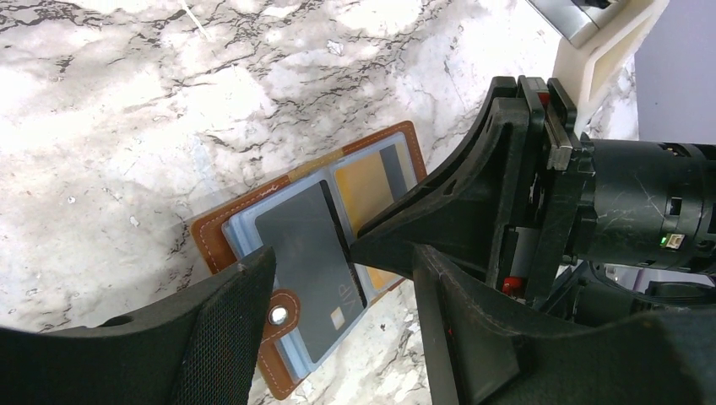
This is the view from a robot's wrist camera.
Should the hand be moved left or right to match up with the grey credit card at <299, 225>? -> Left.
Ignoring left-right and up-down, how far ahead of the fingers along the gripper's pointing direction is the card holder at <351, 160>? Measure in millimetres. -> Approximately 81 mm.
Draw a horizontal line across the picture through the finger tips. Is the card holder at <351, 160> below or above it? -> Above.
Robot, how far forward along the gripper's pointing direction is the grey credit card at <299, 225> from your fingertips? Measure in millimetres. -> Approximately 36 mm.
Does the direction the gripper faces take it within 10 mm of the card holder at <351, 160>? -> No.
